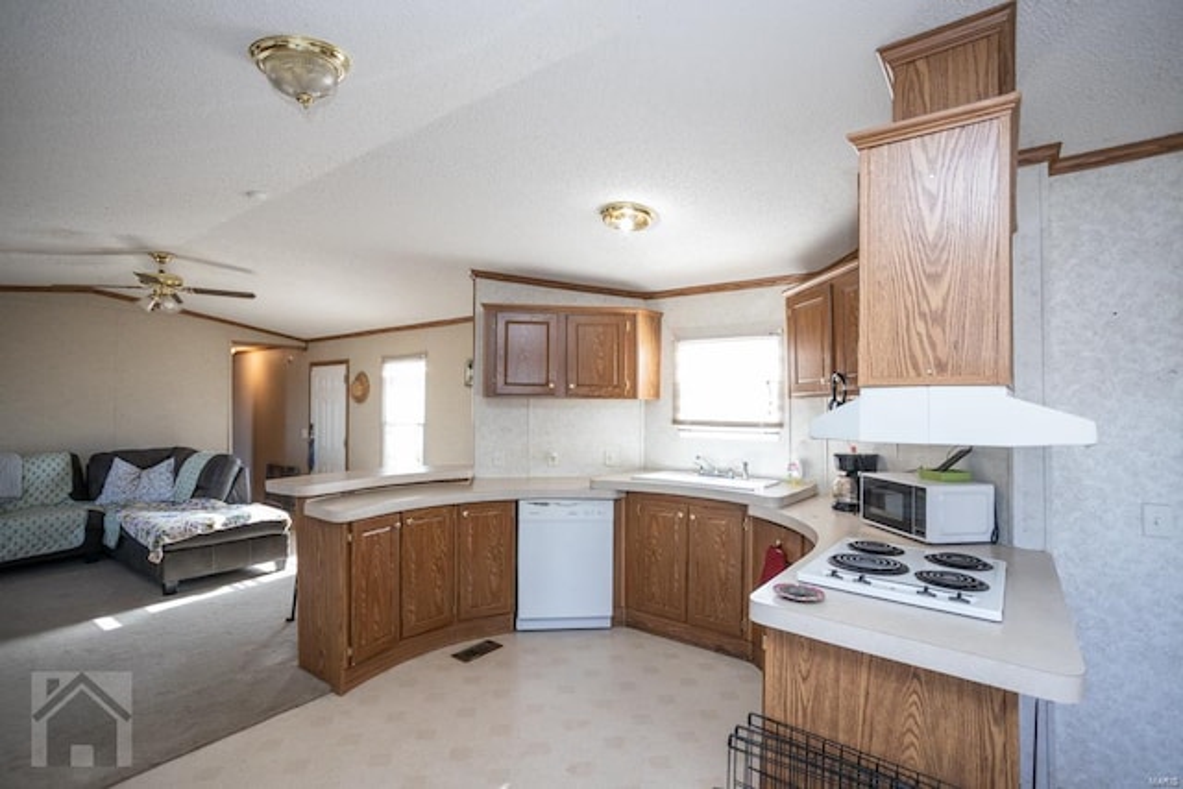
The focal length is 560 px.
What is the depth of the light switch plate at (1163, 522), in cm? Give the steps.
Edge pixels: (1141, 516), (1178, 516)
True size ≈ 13.0 cm
Size in the image = 1178 − 1141 = 37 px
Depth = focal length × true size / size in the image = 560 × 13.0 / 37 = 196.8 cm
